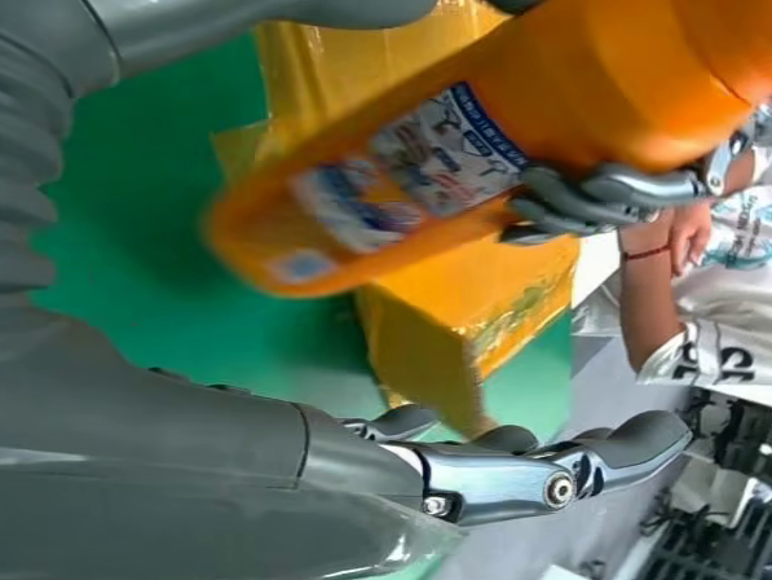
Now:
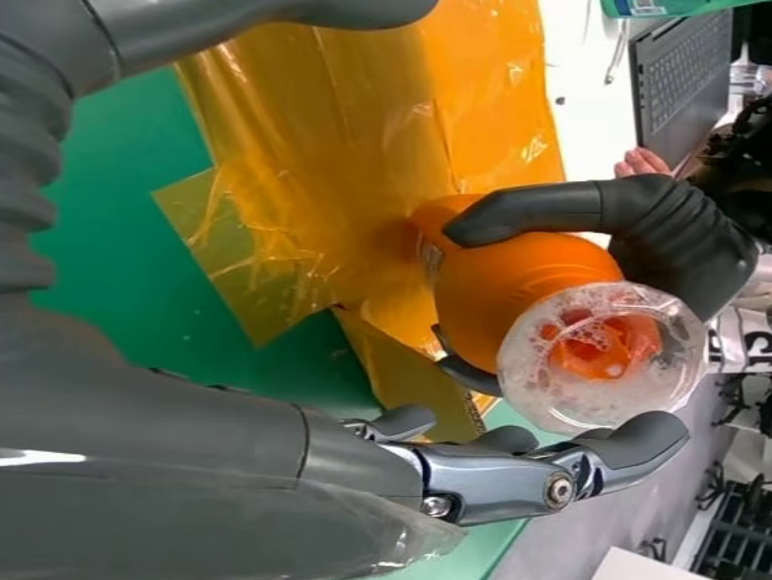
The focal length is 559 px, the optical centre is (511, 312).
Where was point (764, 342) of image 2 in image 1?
[739, 357]
